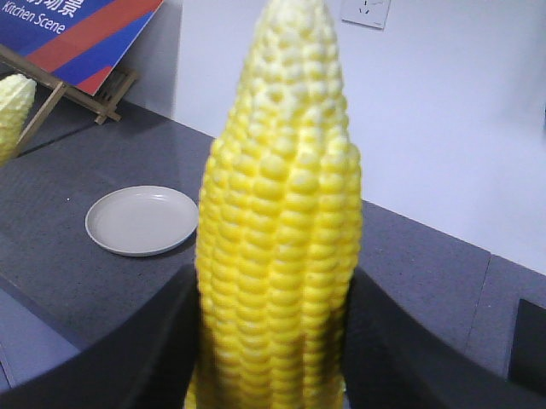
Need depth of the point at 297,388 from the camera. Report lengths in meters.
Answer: The point at 297,388 sits about 0.103m away.
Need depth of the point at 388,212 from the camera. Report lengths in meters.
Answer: The point at 388,212 sits about 0.947m away.
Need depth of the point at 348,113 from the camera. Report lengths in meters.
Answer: The point at 348,113 sits about 0.912m away.
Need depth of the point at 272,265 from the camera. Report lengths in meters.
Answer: The point at 272,265 sits about 0.092m away.
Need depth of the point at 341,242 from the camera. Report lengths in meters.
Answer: The point at 341,242 sits about 0.096m away.
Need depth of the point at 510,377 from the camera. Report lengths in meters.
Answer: The point at 510,377 sits about 0.614m away.
